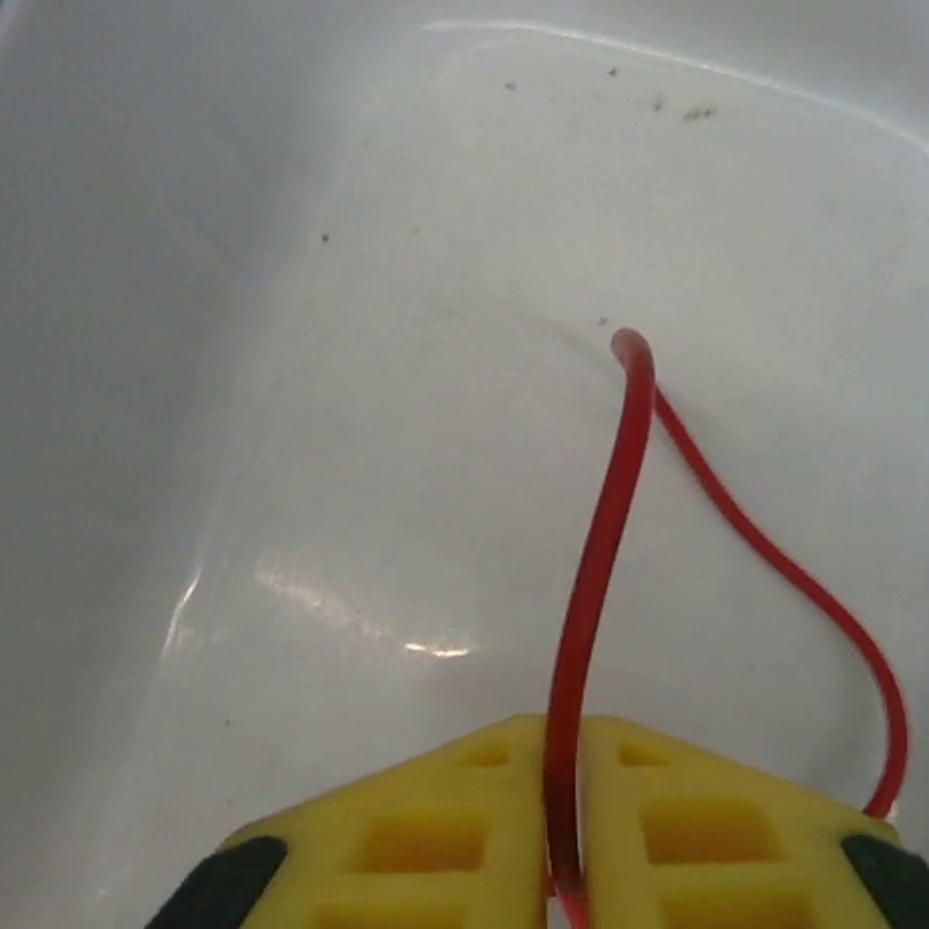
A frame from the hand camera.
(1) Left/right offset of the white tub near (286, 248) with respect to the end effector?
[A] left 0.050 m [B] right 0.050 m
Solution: A
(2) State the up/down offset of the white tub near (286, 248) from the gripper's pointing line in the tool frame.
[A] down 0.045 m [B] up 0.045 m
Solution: B
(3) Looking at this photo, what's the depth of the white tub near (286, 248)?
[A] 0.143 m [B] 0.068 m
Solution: A
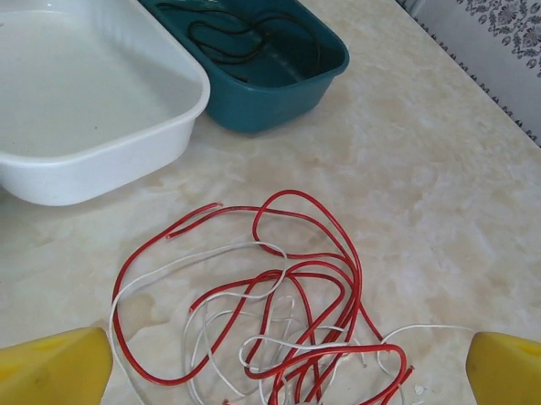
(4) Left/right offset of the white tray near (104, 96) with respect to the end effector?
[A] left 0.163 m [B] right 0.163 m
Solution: A
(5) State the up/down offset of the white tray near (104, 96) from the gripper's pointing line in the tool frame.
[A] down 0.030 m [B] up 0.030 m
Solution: B
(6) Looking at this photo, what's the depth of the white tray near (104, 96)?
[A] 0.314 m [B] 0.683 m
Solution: A
